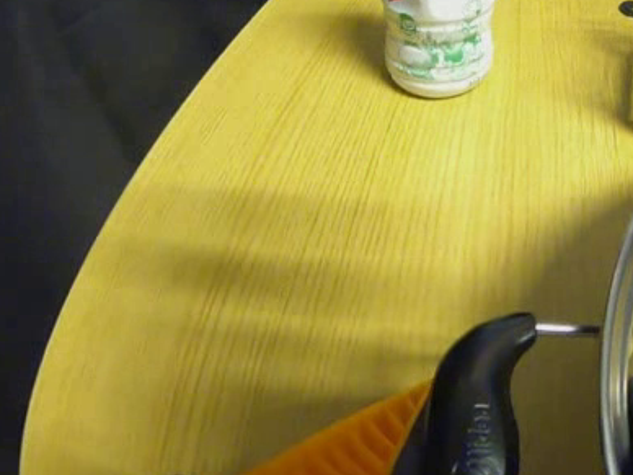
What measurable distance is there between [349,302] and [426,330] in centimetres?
3.2

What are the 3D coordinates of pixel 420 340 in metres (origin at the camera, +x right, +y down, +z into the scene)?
(0.036, 0.044, 0.190)

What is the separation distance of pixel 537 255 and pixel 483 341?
94mm

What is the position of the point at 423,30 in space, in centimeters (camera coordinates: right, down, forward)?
(4.7, -11.4, 23.3)

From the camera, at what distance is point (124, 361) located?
20.5 cm

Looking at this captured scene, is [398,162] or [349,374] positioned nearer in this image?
[349,374]

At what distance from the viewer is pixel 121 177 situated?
70.4 cm

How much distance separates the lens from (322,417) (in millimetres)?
179

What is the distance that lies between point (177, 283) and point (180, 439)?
0.07 metres

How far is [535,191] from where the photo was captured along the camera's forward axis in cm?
22.0

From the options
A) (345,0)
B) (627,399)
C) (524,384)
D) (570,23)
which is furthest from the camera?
(345,0)

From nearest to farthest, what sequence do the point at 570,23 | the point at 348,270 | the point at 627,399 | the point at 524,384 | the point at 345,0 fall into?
1. the point at 627,399
2. the point at 524,384
3. the point at 348,270
4. the point at 570,23
5. the point at 345,0

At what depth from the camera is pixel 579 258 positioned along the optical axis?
0.20 meters

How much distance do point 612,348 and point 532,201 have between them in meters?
0.12

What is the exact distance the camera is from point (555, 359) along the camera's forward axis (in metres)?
0.17

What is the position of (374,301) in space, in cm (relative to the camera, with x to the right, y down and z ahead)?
(2.2, 2.8, 20.4)

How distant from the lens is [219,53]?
684 mm

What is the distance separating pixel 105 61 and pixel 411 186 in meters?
0.53

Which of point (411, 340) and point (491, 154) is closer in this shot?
point (411, 340)

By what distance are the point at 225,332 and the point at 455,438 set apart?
0.390 feet

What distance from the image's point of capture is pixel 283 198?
0.804 ft

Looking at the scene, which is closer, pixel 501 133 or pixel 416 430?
pixel 416 430

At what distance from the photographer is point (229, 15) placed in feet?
2.07
